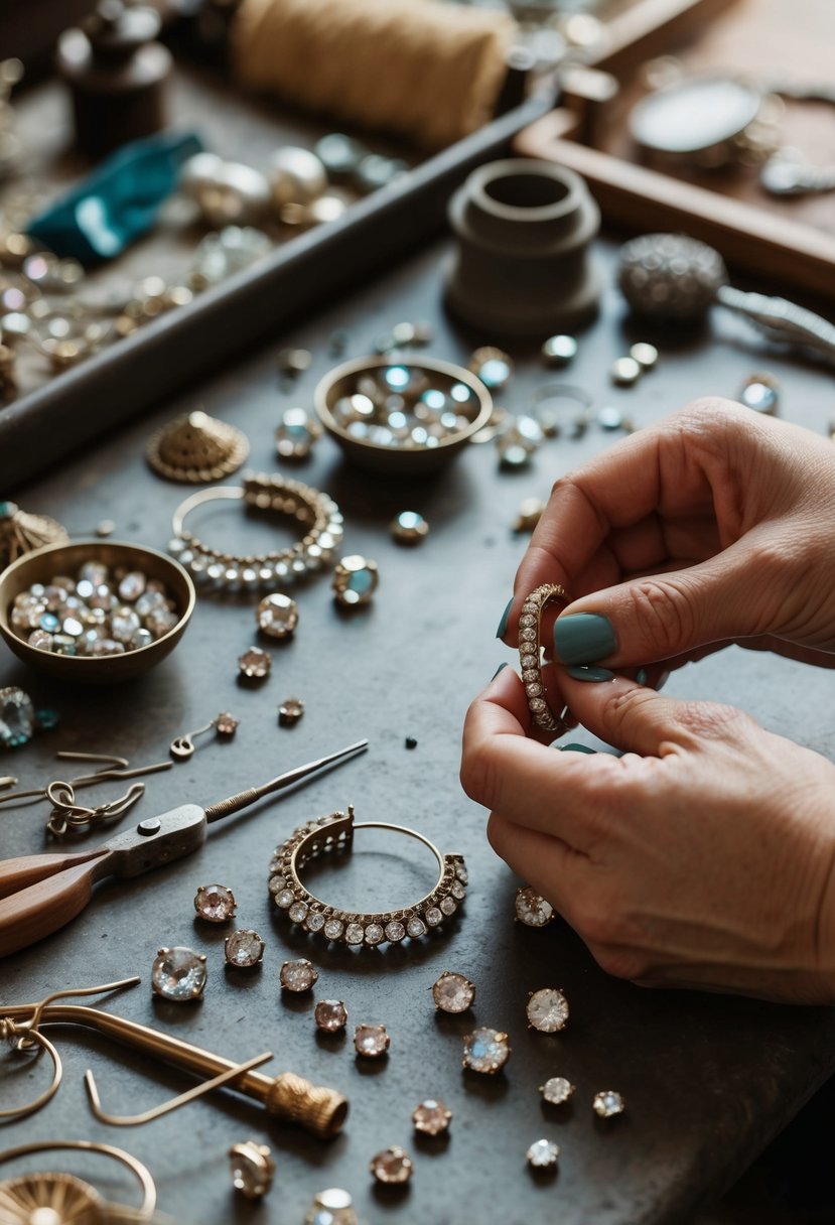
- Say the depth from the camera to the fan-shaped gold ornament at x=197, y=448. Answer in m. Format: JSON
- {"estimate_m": 0.688}
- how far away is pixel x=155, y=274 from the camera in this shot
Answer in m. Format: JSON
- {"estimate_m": 0.804}
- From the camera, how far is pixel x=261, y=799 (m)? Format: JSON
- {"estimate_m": 0.589}
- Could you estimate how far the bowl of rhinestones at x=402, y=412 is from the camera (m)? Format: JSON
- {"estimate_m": 0.710}
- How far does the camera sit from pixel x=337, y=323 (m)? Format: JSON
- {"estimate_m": 0.769}
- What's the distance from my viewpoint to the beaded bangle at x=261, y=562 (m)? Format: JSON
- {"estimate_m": 0.657}
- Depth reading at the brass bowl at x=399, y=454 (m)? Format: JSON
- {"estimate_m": 0.677}
